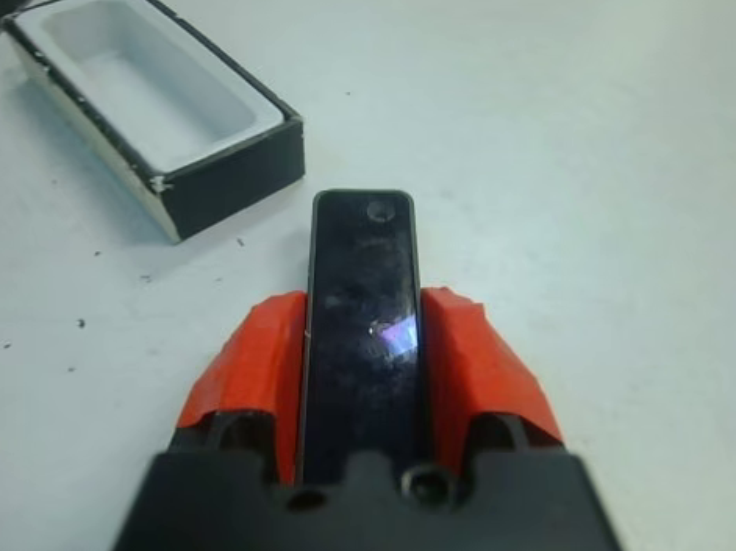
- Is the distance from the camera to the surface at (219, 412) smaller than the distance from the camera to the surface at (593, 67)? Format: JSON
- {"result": true}
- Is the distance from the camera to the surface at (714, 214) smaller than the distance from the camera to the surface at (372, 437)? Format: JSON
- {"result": false}
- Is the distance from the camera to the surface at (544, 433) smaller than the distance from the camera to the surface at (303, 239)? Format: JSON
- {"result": true}
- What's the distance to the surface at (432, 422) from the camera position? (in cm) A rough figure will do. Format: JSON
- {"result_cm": 10}
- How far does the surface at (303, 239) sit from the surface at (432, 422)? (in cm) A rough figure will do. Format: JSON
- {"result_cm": 7}
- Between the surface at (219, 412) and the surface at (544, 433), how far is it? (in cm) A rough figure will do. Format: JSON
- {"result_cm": 5}
